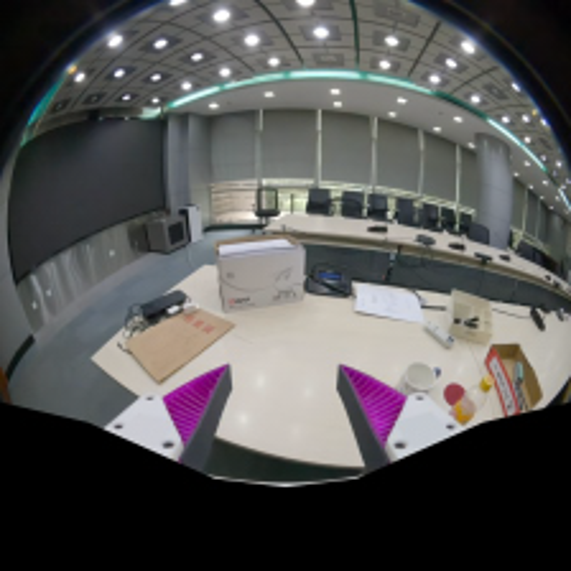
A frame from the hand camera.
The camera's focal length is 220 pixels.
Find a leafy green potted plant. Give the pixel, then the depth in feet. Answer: I can't tell, because I don't see any leafy green potted plant.
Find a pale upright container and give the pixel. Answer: (467, 317)
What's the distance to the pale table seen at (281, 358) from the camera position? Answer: roughly 2.0 ft
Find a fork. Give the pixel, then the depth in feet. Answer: I can't tell, because I don't see any fork.
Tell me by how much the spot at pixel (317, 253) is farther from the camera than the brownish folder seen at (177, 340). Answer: roughly 6.8 ft
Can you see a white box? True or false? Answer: true
